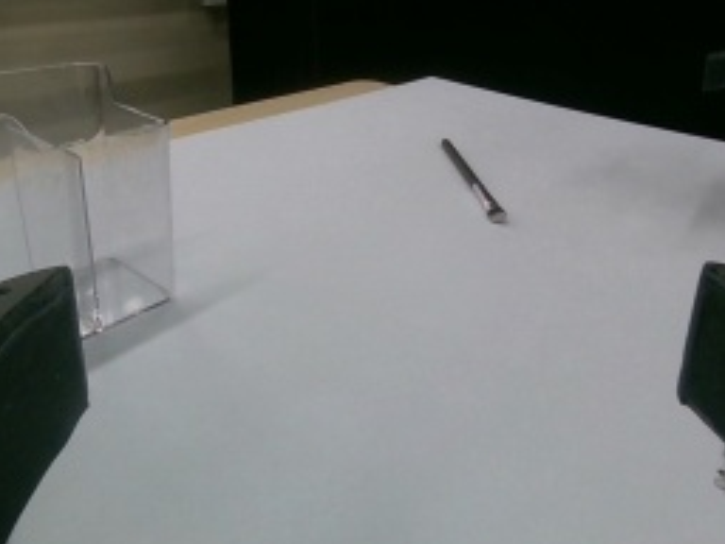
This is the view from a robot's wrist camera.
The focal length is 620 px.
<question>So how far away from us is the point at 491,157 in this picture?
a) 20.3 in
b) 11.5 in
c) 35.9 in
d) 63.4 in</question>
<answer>a</answer>
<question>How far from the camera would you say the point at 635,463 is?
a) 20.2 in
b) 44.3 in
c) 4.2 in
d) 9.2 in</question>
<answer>d</answer>
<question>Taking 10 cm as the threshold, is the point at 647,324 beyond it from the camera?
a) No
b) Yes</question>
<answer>b</answer>
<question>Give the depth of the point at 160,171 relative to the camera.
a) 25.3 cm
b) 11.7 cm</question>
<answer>a</answer>
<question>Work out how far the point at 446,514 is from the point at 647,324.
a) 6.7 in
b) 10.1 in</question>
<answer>a</answer>
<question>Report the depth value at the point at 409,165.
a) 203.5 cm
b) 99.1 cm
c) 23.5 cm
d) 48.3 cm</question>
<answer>d</answer>
